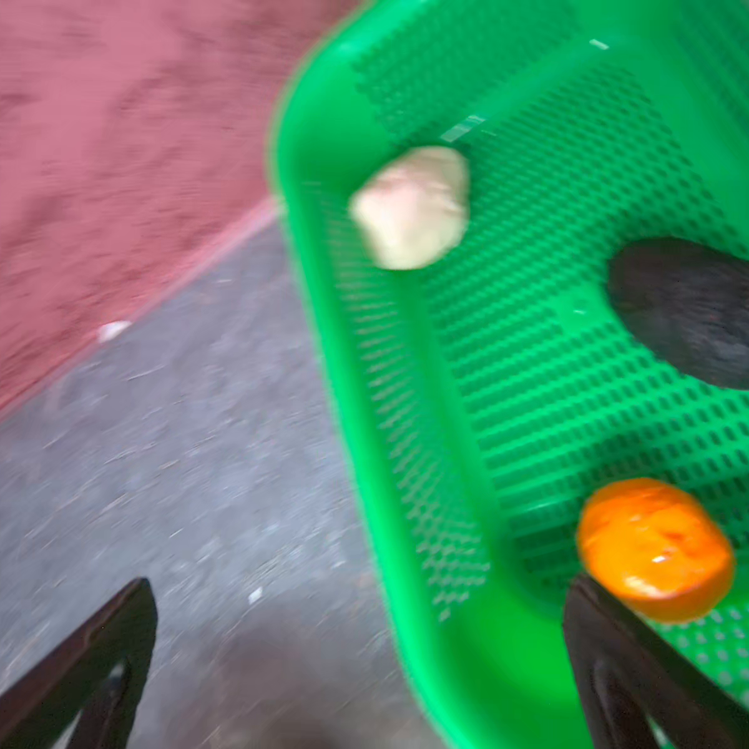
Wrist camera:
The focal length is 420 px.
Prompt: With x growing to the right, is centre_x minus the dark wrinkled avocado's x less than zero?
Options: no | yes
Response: yes

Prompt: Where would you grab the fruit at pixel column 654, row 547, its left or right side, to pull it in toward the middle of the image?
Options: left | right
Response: left

